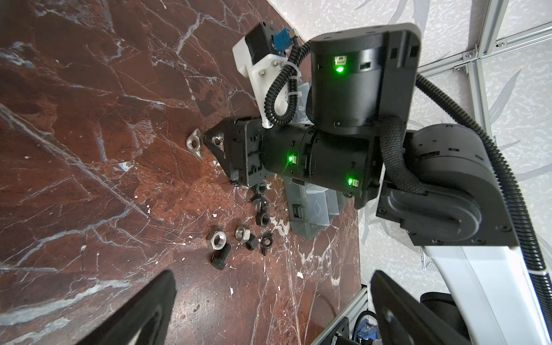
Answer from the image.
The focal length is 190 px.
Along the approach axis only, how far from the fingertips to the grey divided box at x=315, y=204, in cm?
approx. 30.0 centimeters
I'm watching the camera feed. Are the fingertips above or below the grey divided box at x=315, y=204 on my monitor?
below
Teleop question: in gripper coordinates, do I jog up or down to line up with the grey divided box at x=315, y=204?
down
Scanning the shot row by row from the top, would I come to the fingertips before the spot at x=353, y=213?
no
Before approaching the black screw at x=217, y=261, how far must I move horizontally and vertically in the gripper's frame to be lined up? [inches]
left: 3.0 inches; down: 5.3 inches
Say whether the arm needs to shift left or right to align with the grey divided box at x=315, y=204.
right
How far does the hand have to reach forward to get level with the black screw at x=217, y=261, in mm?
approx. 126 millimeters
